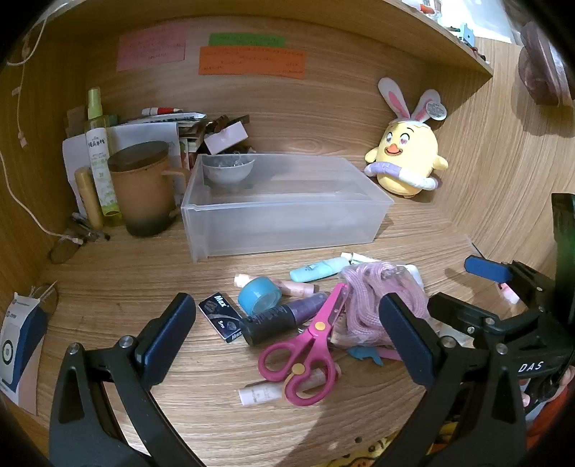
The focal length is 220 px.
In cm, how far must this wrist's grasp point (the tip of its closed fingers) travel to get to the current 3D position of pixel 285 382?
7.6

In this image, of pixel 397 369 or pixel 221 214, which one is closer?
pixel 397 369

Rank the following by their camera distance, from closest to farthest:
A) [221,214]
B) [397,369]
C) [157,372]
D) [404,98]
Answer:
1. [157,372]
2. [397,369]
3. [221,214]
4. [404,98]

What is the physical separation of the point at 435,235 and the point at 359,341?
0.30m

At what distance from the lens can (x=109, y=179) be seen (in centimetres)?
22.3

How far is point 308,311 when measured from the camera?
191mm

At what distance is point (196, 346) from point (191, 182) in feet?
0.59

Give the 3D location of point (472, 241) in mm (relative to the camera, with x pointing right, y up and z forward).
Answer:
(395, -17, 351)

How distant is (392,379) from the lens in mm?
151

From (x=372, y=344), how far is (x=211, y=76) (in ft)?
1.58

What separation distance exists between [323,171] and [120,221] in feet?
1.23

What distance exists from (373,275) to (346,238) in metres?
0.09

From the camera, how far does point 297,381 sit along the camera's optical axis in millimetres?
138

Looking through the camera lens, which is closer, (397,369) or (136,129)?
(397,369)

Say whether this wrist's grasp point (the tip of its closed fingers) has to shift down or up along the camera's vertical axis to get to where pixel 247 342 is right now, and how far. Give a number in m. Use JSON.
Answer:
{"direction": "down", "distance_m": 0.060}

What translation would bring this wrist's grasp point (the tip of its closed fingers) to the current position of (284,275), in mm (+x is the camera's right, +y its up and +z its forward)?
(-4, -12, 115)

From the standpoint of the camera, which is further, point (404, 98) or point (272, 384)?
point (404, 98)

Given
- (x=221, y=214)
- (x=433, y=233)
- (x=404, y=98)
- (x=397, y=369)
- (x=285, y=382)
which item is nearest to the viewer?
(x=285, y=382)

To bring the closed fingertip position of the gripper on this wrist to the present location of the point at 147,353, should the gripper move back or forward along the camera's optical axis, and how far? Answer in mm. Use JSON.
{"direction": "back", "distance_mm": 73}

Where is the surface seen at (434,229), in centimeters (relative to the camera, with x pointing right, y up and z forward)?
(28.8, 0.9, 36.5)

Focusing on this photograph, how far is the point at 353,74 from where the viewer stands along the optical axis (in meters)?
0.41

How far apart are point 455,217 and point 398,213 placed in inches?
6.39

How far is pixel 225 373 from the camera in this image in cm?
15.0

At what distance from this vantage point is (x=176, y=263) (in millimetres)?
238

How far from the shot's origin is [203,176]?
34.8 cm

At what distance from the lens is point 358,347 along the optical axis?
0.577 feet

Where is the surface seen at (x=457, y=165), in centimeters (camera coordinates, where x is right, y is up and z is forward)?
(37.9, 15.3, 36.8)
